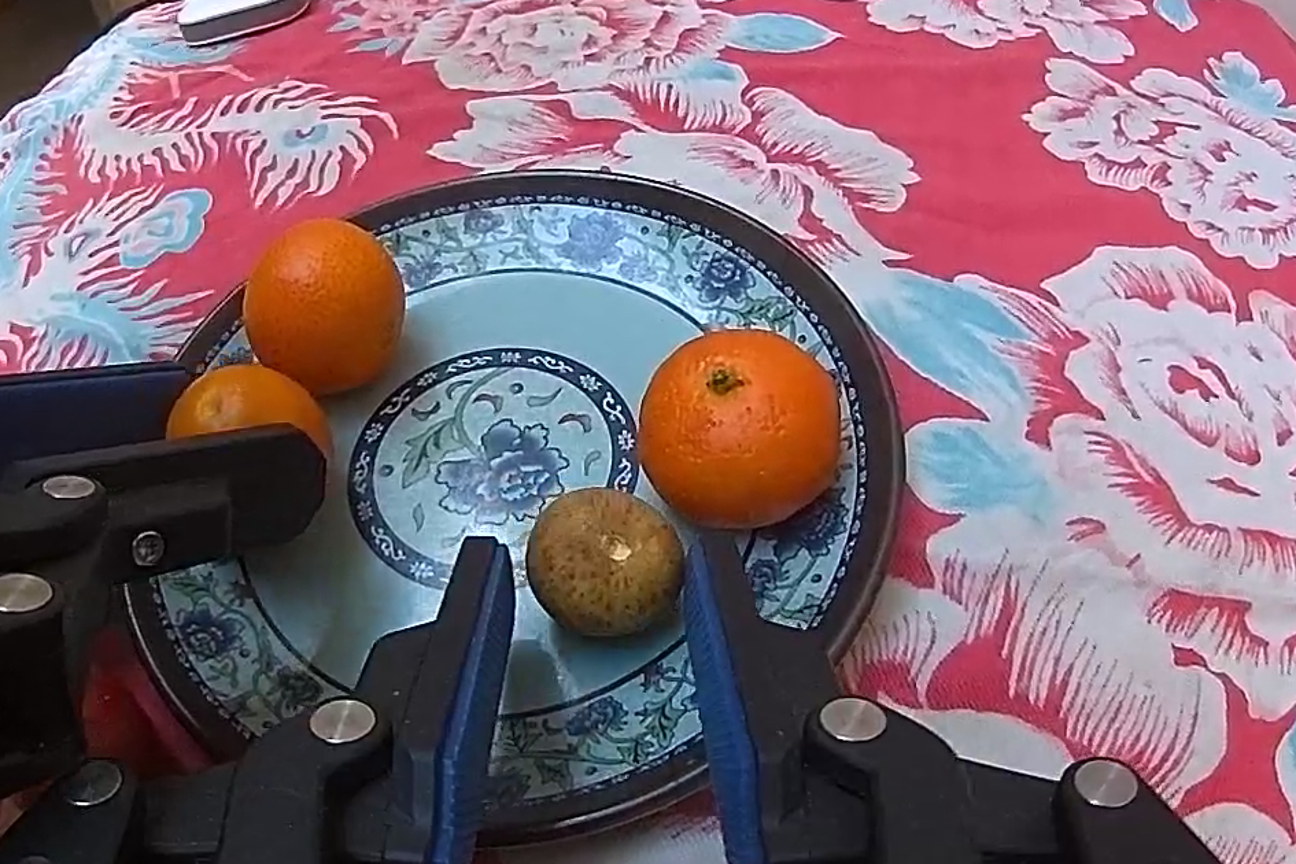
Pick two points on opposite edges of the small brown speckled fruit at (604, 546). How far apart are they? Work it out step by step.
True size ≈ 2.3 cm
Endpoints: (604, 488), (604, 639)
Size in the image = 639 − 488 = 151 px
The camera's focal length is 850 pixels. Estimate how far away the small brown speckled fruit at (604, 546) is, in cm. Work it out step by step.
Depth = focal length × true size ÷ size in the image = 850 × 2.3 ÷ 151 = 12.9 cm
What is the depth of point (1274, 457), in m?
0.142
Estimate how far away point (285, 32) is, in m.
0.317
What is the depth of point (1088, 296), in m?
0.180
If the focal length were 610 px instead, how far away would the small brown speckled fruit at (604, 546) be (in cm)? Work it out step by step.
Depth = focal length × true size ÷ size in the image = 610 × 2.3 ÷ 151 = 9.3 cm
